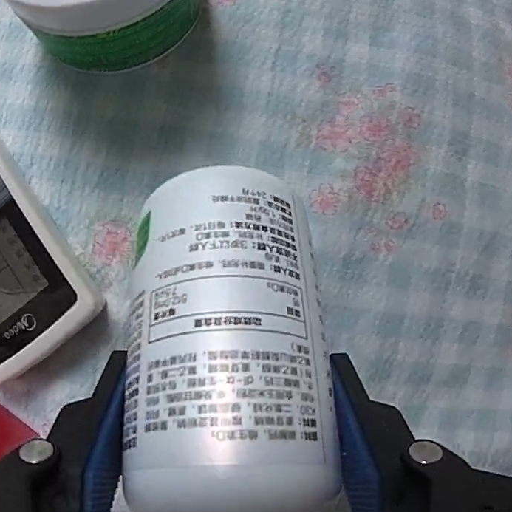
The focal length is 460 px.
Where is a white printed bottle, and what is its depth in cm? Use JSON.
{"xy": [227, 338], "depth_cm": 9.3}
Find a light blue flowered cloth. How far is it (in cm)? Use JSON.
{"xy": [411, 42], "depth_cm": 17.4}
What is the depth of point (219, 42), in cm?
17.2
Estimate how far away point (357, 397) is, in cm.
9.8
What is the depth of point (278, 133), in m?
0.17
